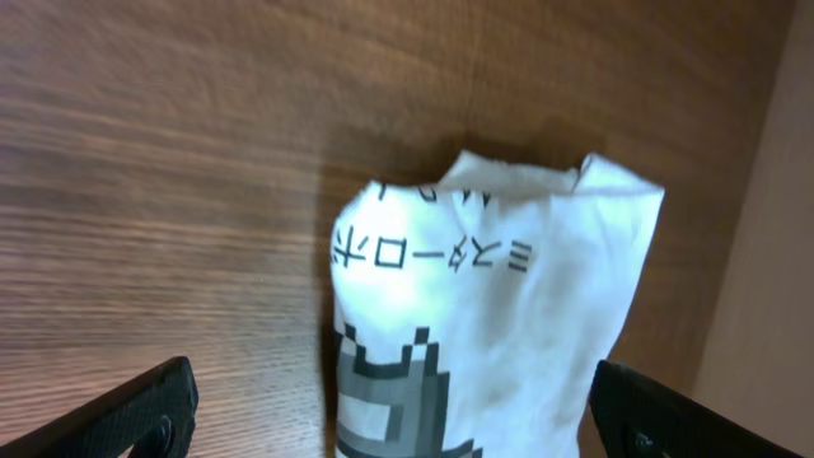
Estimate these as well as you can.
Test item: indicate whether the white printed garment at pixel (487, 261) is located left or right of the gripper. Right
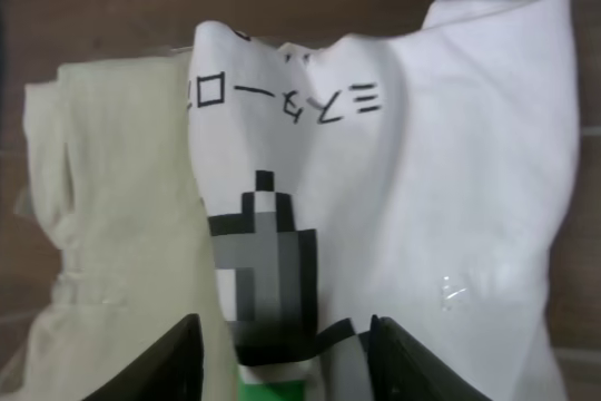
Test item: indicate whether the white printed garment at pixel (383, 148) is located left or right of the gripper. Right
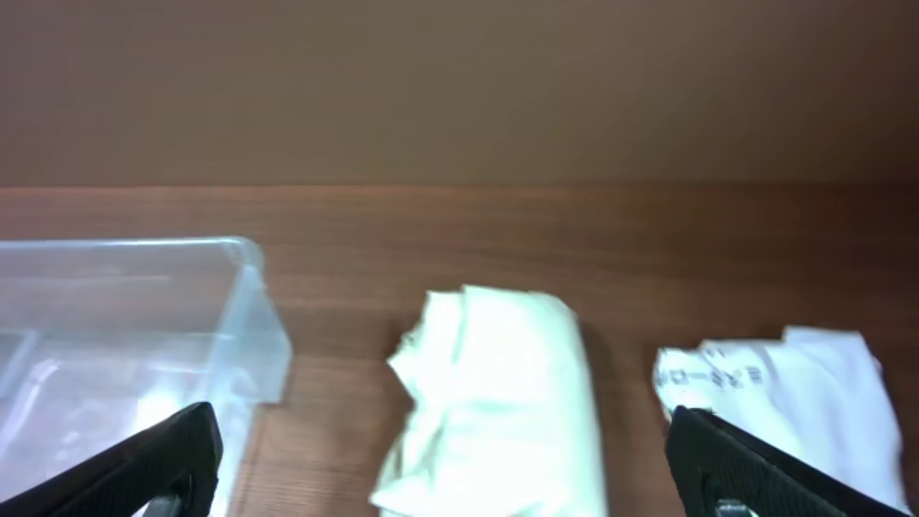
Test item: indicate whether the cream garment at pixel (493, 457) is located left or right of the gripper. Right
